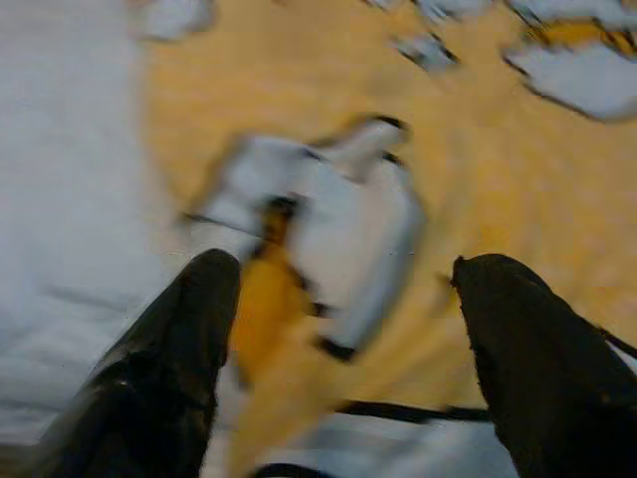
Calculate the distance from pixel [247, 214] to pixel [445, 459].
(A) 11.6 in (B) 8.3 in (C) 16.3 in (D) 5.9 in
(D)
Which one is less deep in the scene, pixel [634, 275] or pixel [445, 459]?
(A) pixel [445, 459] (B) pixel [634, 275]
(A)
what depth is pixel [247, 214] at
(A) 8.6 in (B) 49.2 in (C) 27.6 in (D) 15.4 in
(A)
